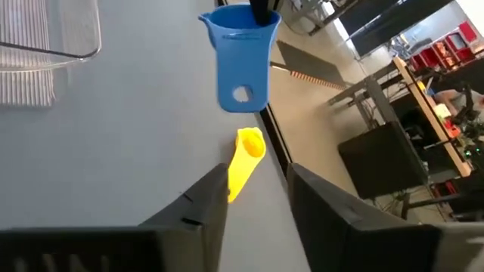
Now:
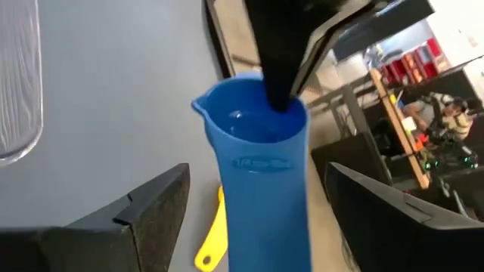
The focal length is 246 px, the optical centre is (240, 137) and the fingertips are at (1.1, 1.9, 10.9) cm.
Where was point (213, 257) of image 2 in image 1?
[232, 190]
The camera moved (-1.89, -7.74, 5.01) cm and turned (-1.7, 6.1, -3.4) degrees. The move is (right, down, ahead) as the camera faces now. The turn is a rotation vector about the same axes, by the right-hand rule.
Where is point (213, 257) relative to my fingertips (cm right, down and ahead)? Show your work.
Same point in image 1: (232, 190)
Lens distortion: small
With the camera's turn undone = (232, 190) rotated by (1.7, -6.1, 3.4) degrees = (203, 182)
Disparity in y = 182 - 257 = -75 px
Pixels from centre = 182 - 137 = 45 px
Depth = (focal length * move down - pixels from centre * move ahead) / disparity = (246 * (-7.74) - 45 * 5.01) / (-75) = (-1904.04 - 225.45) / (-75) = -2129.49 / (-75) = 28.4 cm
Right of the camera = (x - centre x) * depth / focal length = (213 - 240) * 28.4 / 246 = -3.1 cm
Down from the camera = (y - centre y) * depth / focal length = (257 - 137) * 28.4 / 246 = 13.9 cm
Offset = (right, down, depth) - fingertips = (-3.1, 13.9, 28.4) - (1.1, 1.9, 10.9) = (-4.2, 12.0, 17.5) cm
If I closed now, would that point be between the fingertips? no
